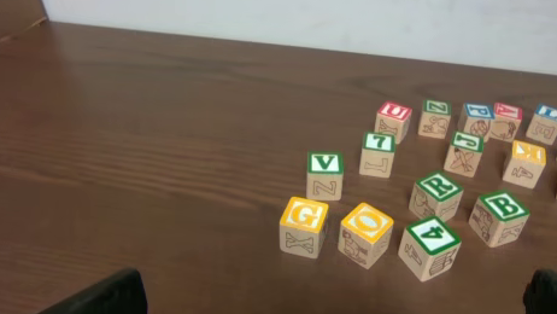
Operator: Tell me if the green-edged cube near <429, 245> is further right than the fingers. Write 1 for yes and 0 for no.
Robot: 1
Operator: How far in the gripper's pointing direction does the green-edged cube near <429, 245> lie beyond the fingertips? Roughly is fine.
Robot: About 15 centimetres
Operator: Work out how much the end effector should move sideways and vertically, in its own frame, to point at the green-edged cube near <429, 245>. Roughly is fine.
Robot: 7 centimetres to the right, 10 centimetres down
